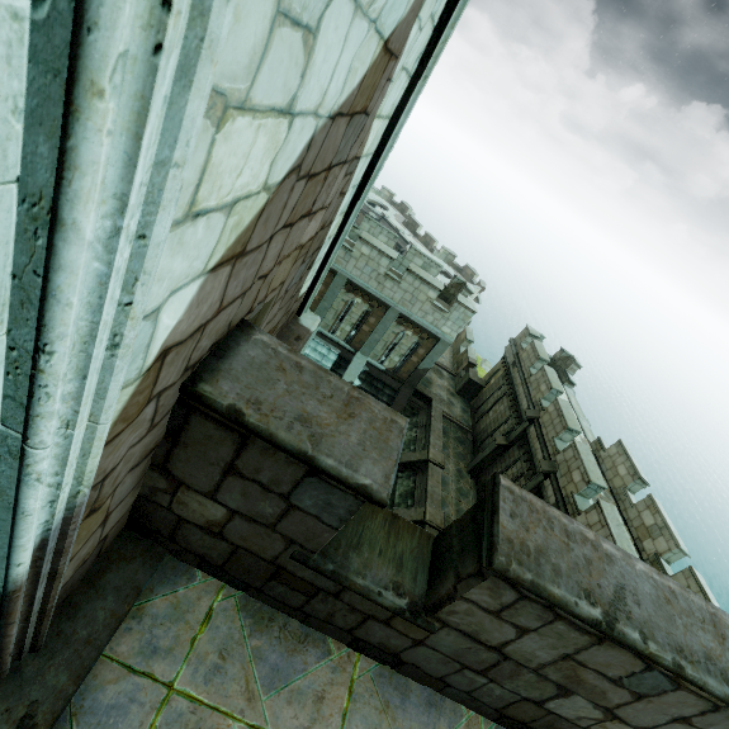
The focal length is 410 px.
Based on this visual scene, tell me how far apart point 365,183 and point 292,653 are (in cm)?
419

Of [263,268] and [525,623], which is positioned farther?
[525,623]

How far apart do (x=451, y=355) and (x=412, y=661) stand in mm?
29517

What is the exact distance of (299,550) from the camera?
8.81ft

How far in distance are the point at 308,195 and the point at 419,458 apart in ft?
59.2

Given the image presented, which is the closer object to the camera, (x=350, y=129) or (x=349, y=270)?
(x=350, y=129)

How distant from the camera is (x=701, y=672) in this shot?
262 centimetres

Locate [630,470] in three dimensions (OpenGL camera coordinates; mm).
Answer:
(11136, -4445, -17096)

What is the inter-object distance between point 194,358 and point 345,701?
8.89ft

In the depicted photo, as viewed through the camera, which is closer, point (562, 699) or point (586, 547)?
point (586, 547)

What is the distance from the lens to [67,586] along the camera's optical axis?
2317 mm

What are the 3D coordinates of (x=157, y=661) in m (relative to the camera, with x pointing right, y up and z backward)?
(-1.30, -1.86, -2.53)

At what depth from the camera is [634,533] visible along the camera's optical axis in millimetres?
15437

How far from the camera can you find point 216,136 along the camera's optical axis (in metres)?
1.00

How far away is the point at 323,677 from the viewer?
2953 mm

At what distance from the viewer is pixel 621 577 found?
280 centimetres

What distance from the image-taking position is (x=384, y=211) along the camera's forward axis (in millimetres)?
54270

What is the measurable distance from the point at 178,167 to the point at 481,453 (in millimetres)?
21730

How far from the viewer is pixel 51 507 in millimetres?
1366

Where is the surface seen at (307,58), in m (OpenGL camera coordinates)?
(-0.18, 0.94, -1.25)

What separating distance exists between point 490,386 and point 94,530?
25.4 meters

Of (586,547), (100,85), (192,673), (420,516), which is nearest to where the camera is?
(100,85)

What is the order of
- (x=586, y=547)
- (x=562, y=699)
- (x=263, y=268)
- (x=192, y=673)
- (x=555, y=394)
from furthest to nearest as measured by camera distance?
(x=555, y=394), (x=562, y=699), (x=586, y=547), (x=192, y=673), (x=263, y=268)
